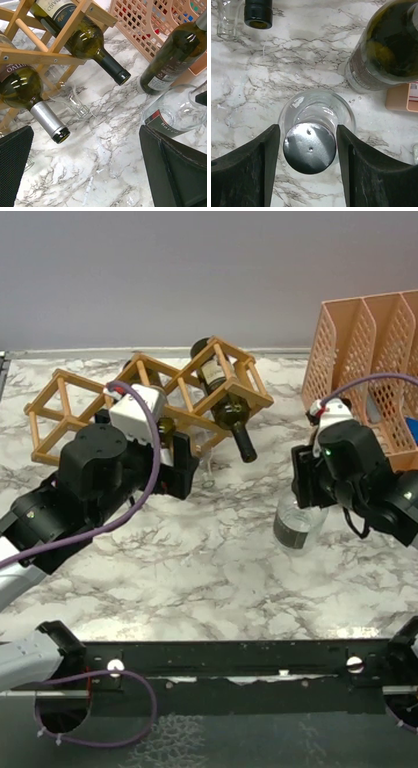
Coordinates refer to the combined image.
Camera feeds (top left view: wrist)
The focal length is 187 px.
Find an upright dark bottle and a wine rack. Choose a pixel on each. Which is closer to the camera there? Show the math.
Upright dark bottle: at (173, 52), depth: about 36.2 cm
Wine rack: at (2, 55), depth: about 23.3 cm
Compare the depths: 23.3 < 36.2
Closer to the camera: wine rack
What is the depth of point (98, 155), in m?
0.44
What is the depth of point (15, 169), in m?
0.12
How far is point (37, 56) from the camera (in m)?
0.29
